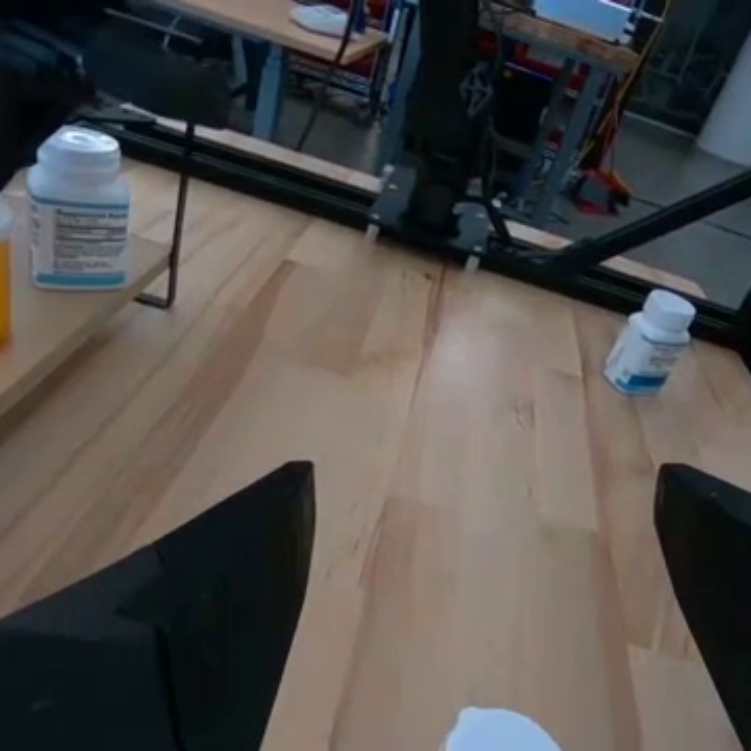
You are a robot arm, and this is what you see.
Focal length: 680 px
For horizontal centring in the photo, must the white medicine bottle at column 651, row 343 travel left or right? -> left
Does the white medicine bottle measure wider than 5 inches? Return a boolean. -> false
